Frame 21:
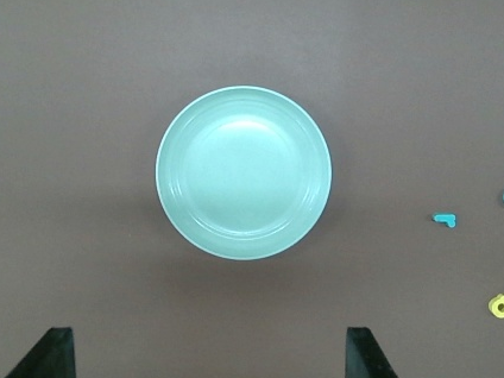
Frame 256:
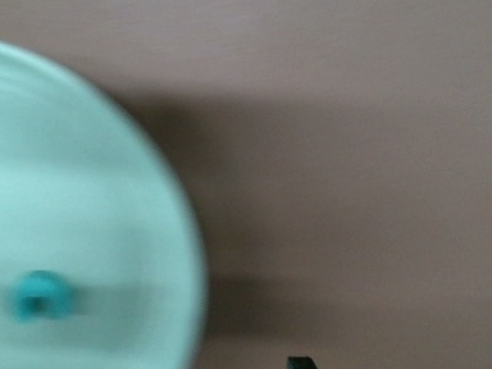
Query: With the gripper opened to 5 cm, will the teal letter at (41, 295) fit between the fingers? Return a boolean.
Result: true
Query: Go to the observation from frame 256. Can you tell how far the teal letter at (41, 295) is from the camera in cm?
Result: 21.4 cm
